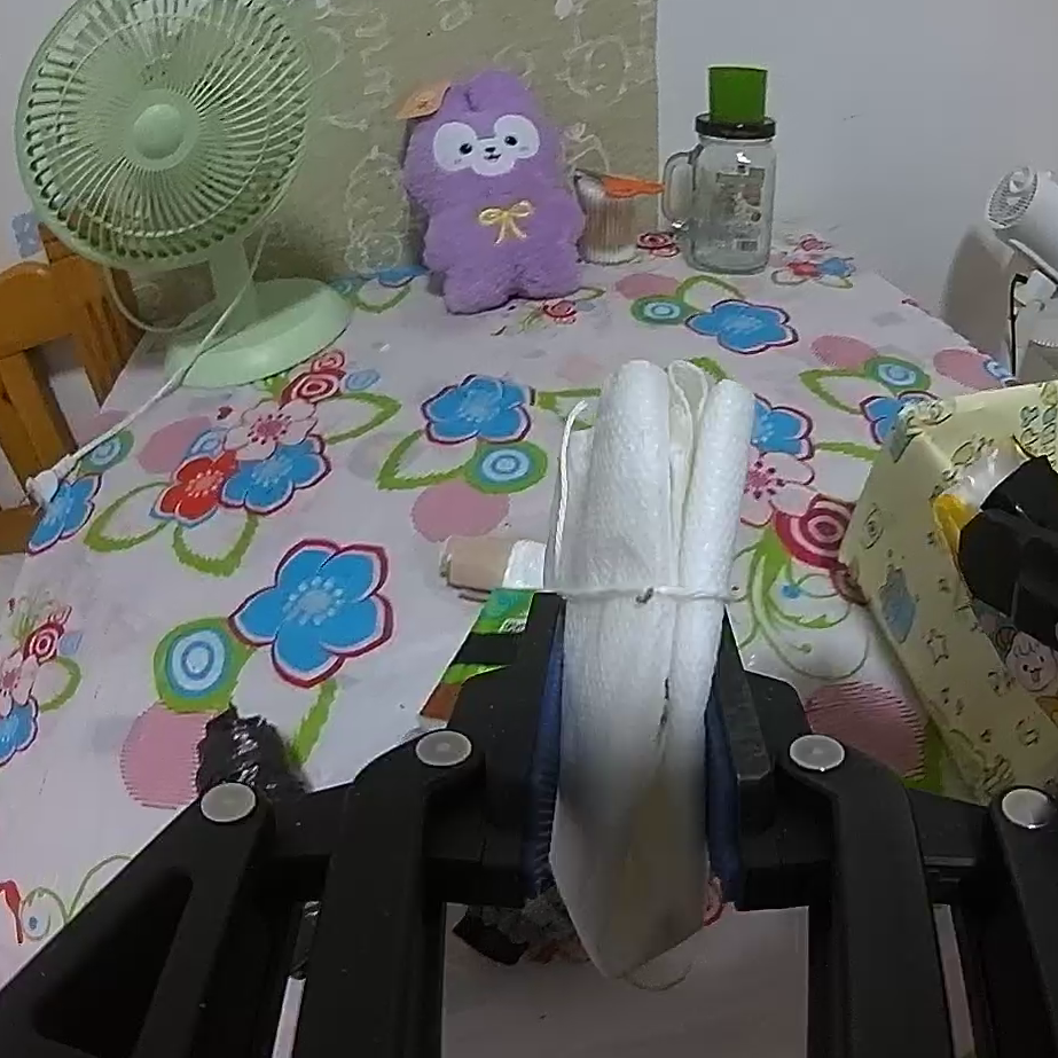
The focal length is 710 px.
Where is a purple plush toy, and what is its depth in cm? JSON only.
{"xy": [487, 178], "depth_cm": 54.7}
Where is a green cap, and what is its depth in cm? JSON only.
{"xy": [736, 89], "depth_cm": 54.7}
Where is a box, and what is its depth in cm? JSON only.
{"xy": [1003, 700], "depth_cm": 20.1}
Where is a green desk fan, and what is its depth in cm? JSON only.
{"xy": [163, 126], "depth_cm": 33.8}
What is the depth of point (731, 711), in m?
0.09
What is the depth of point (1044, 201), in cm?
67.2
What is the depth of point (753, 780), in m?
0.07
